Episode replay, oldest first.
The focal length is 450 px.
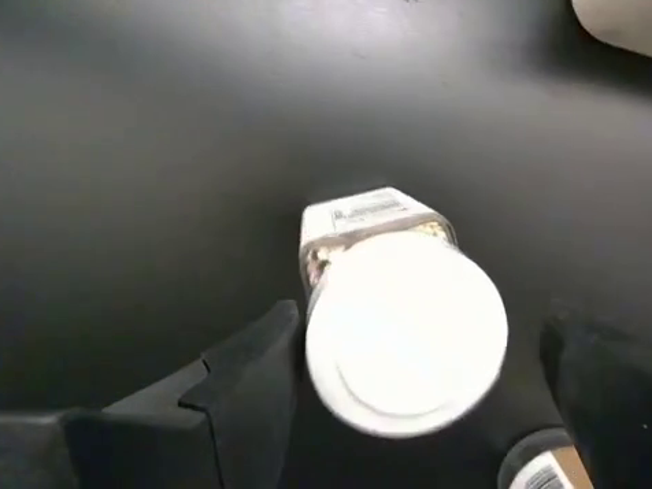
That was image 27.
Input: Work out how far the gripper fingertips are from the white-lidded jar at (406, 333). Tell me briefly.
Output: 2.1 centimeters, roughly.
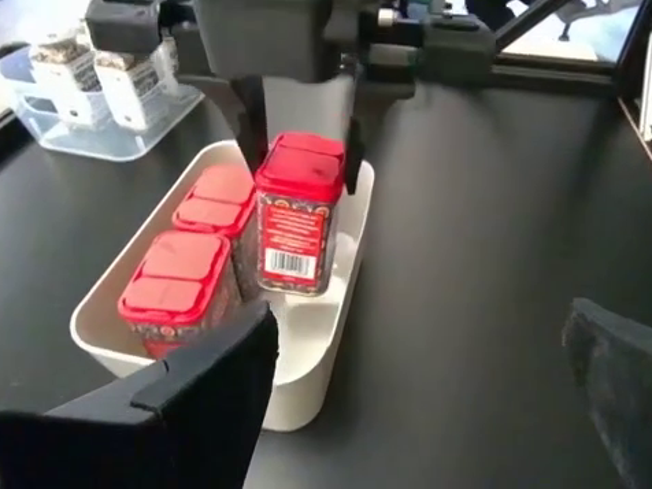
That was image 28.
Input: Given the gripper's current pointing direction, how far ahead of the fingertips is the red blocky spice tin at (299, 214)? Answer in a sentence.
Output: The red blocky spice tin at (299, 214) is 14.5 centimeters ahead.
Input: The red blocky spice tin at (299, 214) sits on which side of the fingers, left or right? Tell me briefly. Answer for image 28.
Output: Left.
